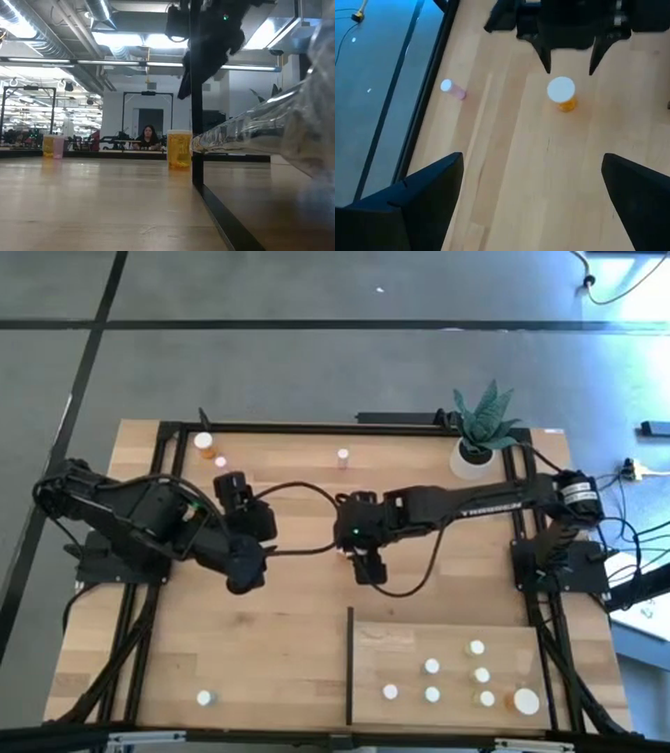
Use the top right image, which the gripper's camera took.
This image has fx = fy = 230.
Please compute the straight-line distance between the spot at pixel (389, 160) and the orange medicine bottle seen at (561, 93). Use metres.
1.667 m
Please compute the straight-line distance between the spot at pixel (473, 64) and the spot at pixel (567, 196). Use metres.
0.361 m
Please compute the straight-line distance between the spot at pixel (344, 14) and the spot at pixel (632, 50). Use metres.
3.062 m
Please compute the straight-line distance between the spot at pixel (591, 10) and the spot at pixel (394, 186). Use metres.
0.206 m
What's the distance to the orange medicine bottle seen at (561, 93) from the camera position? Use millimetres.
367 mm
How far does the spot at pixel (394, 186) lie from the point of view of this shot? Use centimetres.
7.4 cm
